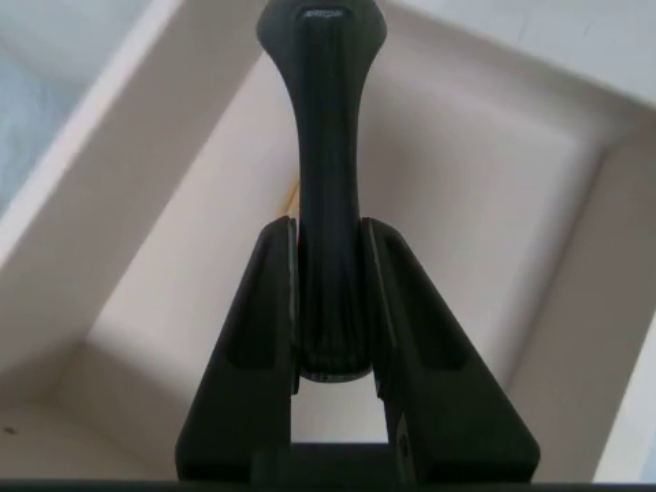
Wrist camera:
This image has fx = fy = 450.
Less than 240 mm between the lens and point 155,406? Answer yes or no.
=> no
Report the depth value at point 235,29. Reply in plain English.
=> 356 mm.
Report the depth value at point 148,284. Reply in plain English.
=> It's 381 mm away.
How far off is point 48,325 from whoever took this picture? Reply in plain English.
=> 315 mm or so.
